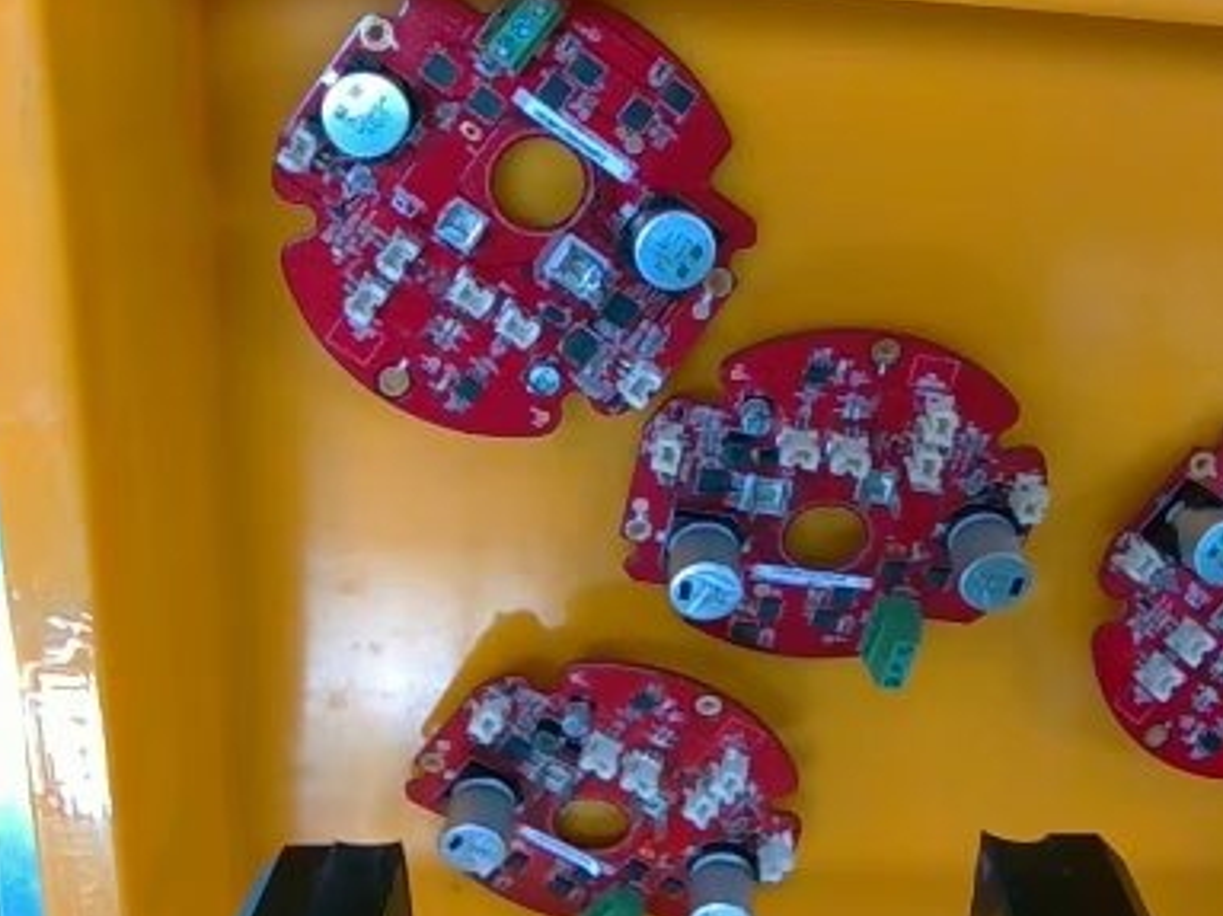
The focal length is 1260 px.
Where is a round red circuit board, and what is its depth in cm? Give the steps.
Position in the image: (908, 442)
Edges: (642, 438), (1020, 545)
Size in the image = √((1020 - 642)² + (545 - 438)²) = 393 px
Actual size ≈ 8.5 cm
Distance from the camera = focal length × actual size / size in the image = 1260 × 8.5 / 393 = 27.3 cm
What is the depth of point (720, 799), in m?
0.292
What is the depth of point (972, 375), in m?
0.267
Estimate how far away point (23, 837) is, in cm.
28.7
